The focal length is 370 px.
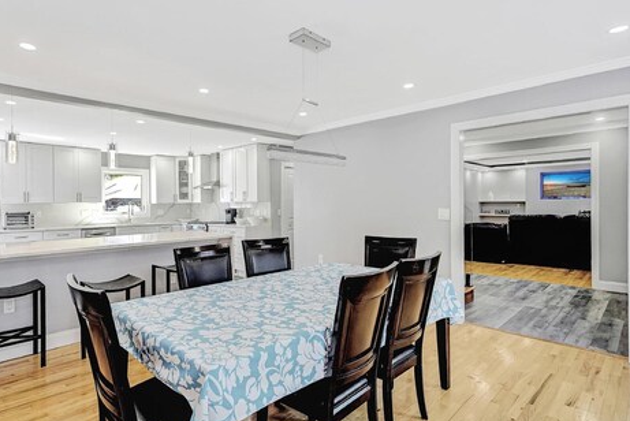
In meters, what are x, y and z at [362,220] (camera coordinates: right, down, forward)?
(0.61, 0.14, 5.07)

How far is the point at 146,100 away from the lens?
3.89m

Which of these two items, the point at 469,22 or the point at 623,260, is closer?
the point at 469,22

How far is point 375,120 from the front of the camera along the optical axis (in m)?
4.91

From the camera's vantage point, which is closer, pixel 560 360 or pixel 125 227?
pixel 560 360

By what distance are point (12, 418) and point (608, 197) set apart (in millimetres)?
7270

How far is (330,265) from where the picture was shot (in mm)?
3195

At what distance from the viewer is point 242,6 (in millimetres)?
2121

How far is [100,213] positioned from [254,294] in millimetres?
6212

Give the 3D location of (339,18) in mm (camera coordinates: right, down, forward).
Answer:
(142, -1201, 2324)

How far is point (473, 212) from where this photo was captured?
867cm

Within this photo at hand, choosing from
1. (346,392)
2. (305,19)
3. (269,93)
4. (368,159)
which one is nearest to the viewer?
(346,392)

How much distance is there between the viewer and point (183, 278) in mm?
2424

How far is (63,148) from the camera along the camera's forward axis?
240 inches

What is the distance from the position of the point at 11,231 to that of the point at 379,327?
6325 mm

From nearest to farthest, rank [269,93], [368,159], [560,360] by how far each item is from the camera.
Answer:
[560,360]
[269,93]
[368,159]

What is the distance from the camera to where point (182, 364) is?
4.41ft

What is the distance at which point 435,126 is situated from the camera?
4353 mm

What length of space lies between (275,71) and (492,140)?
3906mm

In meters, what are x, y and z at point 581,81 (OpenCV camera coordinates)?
(2.29, -1.13, 3.45)

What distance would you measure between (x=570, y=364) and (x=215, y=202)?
6.73 metres

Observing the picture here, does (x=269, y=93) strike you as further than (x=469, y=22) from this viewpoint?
Yes

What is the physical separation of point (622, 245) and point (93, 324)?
6.70 meters
